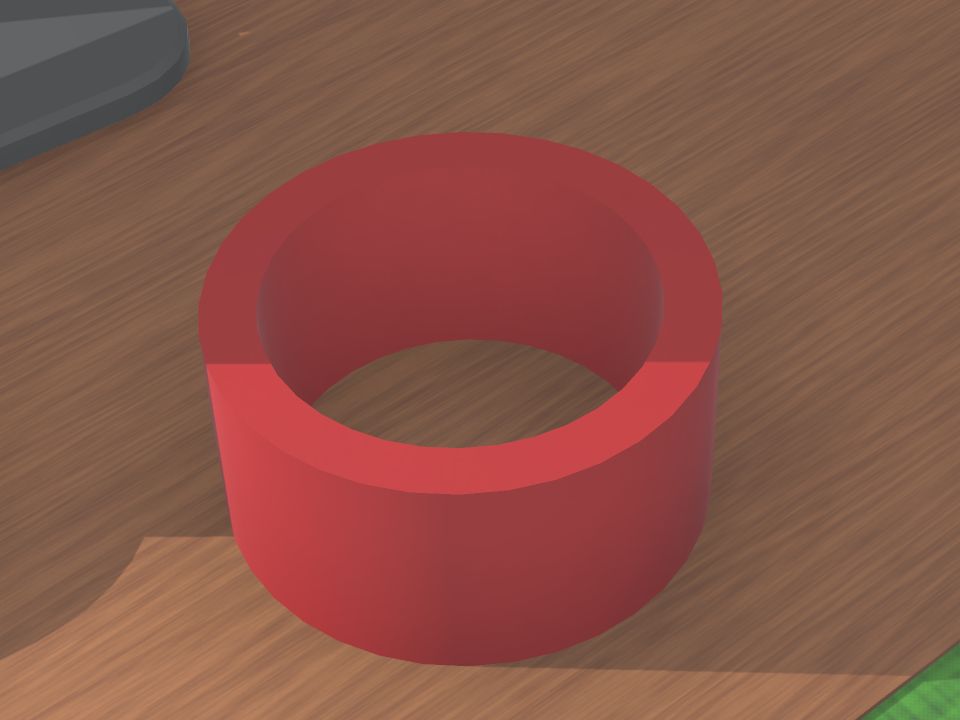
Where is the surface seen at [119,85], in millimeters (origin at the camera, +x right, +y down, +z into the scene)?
(-85, -65, 531)

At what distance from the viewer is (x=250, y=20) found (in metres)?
0.564

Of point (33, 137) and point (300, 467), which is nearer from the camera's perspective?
point (300, 467)

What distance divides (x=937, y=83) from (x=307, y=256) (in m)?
0.178

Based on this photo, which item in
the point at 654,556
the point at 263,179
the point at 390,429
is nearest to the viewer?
the point at 654,556

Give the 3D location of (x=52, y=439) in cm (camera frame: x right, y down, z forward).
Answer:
(-8.8, 1.6, 46.4)

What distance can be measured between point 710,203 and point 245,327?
0.449 ft

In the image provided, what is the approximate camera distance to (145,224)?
20.10 inches

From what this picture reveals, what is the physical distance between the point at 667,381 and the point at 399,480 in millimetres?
52

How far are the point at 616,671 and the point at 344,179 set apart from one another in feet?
0.362

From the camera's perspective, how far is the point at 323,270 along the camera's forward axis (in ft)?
1.477

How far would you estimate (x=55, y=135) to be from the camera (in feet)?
1.725

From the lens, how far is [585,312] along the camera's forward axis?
0.463 metres

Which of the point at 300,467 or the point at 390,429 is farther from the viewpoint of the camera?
the point at 390,429

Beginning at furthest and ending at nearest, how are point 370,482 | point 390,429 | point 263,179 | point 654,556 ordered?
point 263,179, point 390,429, point 654,556, point 370,482

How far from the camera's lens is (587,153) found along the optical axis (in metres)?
0.449

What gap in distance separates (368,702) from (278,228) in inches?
3.65

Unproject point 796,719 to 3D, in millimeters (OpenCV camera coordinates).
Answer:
(57, 65, 409)

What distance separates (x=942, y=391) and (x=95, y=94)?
20.7 cm

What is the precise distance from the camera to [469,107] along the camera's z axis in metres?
0.537

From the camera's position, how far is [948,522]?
0.441 m

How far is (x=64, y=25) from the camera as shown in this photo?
0.548m

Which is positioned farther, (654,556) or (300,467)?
(654,556)
